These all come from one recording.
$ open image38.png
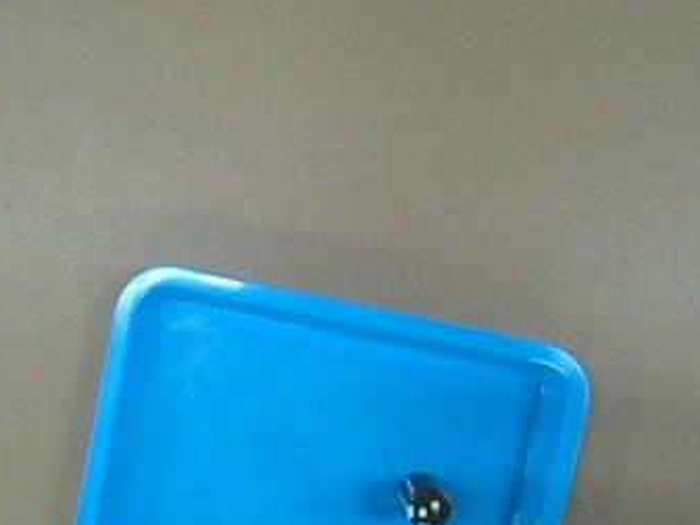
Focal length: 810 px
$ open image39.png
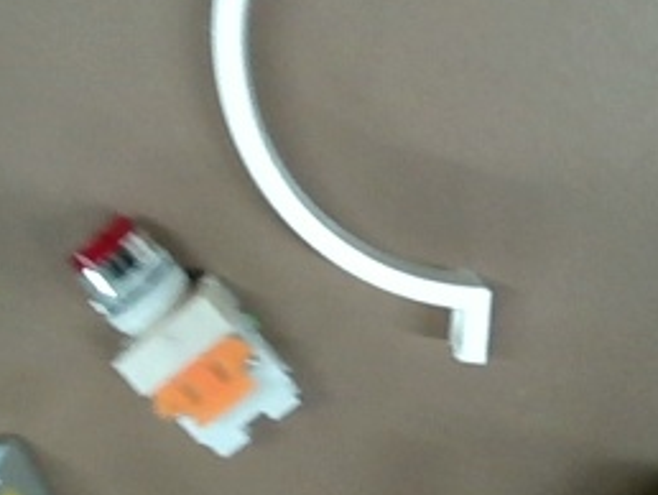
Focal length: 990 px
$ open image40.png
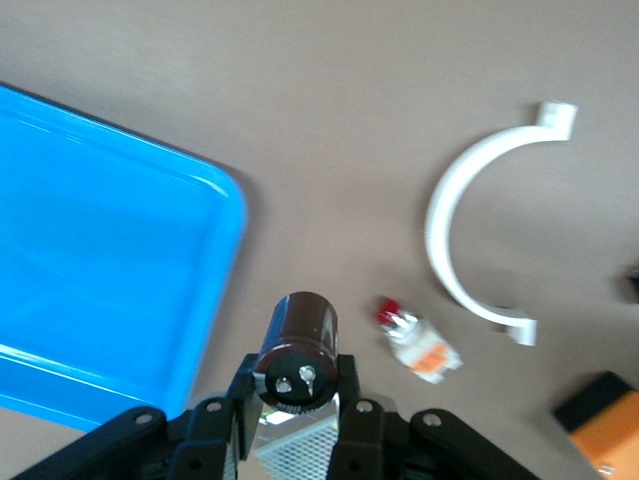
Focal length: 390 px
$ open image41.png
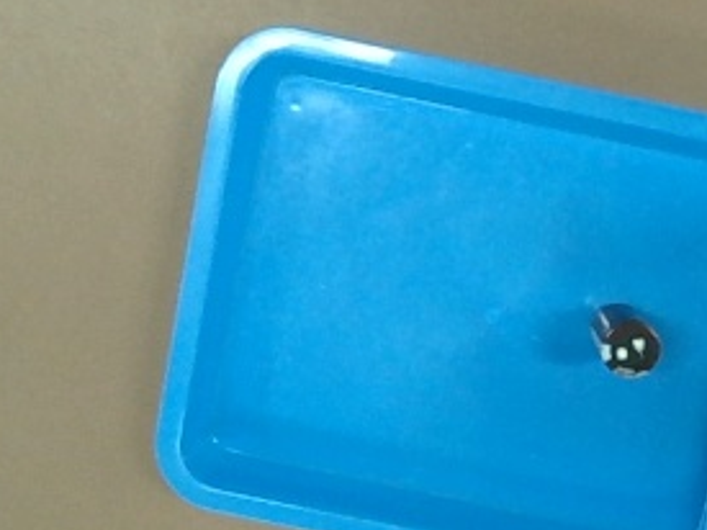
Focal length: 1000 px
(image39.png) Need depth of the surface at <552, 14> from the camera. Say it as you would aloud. thirty-one centimetres
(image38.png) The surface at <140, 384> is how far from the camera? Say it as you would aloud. fifty-seven centimetres
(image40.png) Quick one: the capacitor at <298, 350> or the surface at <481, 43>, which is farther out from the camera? the surface at <481, 43>
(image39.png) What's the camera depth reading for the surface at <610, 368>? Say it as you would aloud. thirty-four centimetres
